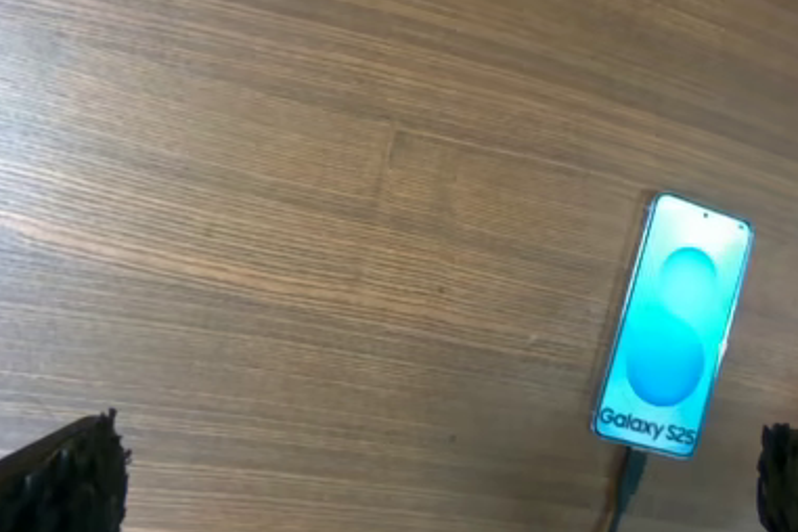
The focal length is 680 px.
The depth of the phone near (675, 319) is 0.397 metres.
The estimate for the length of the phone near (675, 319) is 0.145 metres.
